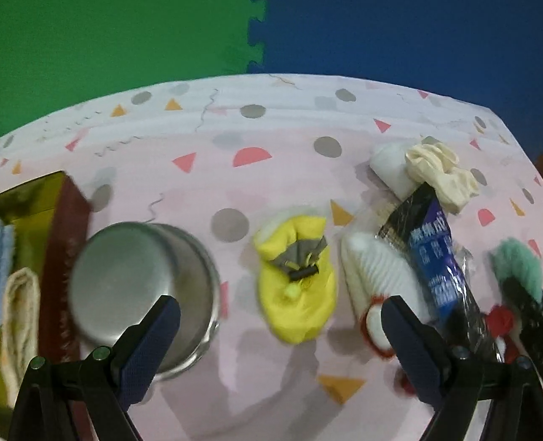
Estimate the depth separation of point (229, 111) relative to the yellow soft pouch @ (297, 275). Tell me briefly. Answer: Roughly 13.2 cm farther from the camera.
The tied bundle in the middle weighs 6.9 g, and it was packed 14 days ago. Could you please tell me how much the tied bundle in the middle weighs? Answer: The tied bundle in the middle weighs 6.9 g.
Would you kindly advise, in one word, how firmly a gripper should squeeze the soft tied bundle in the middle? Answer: Gently
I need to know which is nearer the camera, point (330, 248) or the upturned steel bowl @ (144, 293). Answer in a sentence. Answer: The upturned steel bowl @ (144, 293) is nearer.
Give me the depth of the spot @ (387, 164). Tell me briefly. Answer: Close to 22.2 cm.
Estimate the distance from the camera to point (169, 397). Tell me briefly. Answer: Close to 13.7 cm.
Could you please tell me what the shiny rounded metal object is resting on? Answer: It is resting on a pale surface patterned with dots and triangles.
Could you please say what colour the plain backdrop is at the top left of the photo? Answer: Dark green
